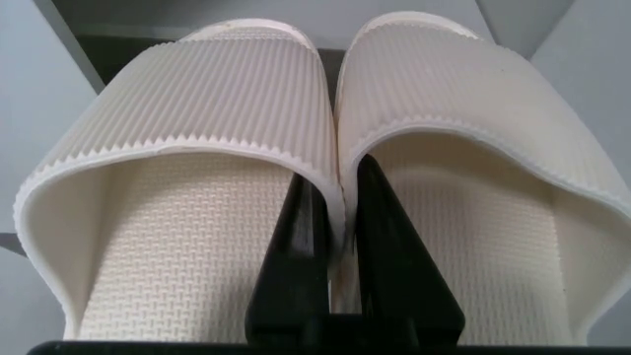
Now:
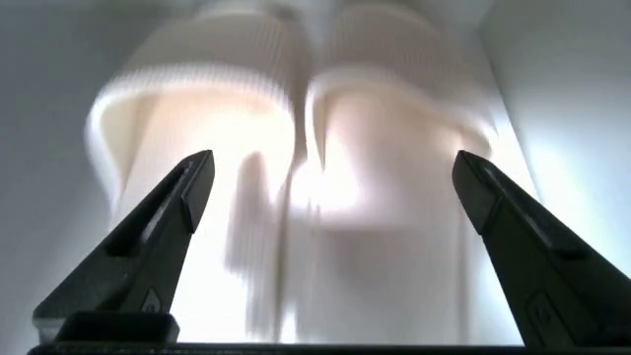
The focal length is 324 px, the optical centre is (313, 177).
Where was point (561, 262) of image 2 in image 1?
on the gripper
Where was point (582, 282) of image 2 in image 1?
on the gripper
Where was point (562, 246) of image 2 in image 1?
on the gripper
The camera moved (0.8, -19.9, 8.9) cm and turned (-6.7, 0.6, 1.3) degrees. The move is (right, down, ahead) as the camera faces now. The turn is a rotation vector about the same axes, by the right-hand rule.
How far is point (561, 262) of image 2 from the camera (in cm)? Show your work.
In image 1: it moves with the camera, so can't triangulate
Depth ≈ 7.4 cm
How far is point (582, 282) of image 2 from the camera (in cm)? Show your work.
In image 1: it moves with the camera, so can't triangulate
Depth ≈ 6.9 cm
